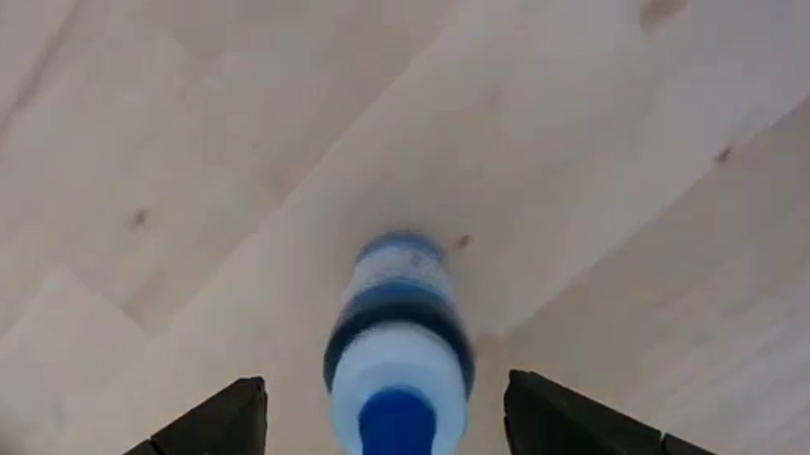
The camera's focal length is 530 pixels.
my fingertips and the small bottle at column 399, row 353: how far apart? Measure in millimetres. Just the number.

12

